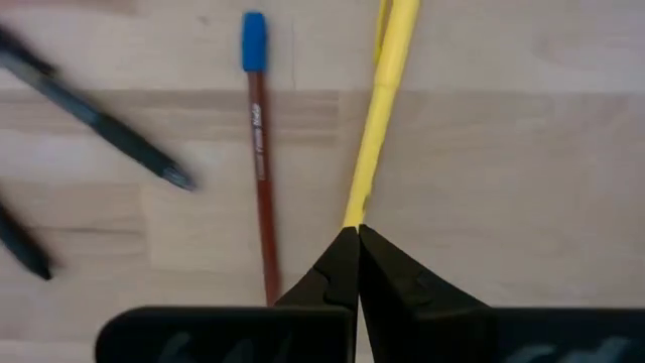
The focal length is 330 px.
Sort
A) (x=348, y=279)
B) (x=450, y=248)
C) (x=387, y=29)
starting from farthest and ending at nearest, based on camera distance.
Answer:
(x=450, y=248) > (x=387, y=29) > (x=348, y=279)

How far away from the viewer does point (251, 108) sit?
15.3 cm

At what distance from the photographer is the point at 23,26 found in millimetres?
152

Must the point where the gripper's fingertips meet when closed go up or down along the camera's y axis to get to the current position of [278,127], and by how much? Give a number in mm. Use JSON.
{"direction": "up", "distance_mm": 45}

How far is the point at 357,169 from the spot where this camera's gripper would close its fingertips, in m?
0.05

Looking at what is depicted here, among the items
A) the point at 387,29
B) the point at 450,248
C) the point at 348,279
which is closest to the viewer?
the point at 348,279

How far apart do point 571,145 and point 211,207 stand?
17.9cm

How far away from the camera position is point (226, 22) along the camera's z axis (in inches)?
5.87

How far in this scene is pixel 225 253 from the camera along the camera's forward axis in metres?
0.17

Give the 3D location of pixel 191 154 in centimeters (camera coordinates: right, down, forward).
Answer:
(-6.6, -1.4, 16.0)

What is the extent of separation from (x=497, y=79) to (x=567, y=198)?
69mm

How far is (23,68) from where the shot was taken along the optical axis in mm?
148

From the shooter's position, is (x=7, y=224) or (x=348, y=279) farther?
(x=7, y=224)

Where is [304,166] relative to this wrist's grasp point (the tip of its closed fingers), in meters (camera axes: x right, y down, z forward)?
(-0.021, -0.026, 0.050)

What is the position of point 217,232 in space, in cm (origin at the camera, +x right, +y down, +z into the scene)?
(-5.6, 2.5, 16.6)

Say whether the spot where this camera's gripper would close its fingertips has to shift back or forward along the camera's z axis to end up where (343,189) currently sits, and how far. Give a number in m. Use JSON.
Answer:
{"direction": "forward", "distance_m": 0.051}

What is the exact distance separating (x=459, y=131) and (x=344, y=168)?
0.06m

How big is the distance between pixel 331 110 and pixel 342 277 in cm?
10.2

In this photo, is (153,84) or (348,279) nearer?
(348,279)

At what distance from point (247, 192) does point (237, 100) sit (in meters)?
0.04

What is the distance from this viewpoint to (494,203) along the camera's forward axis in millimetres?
159

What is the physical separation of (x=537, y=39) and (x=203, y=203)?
0.18 m

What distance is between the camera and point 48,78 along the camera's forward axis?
0.15 m

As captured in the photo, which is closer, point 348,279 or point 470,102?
point 348,279

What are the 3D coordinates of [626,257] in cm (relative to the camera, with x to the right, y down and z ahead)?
(15.2, 3.8, 16.2)

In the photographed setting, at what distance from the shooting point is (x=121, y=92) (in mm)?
156

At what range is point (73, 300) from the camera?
0.572 ft
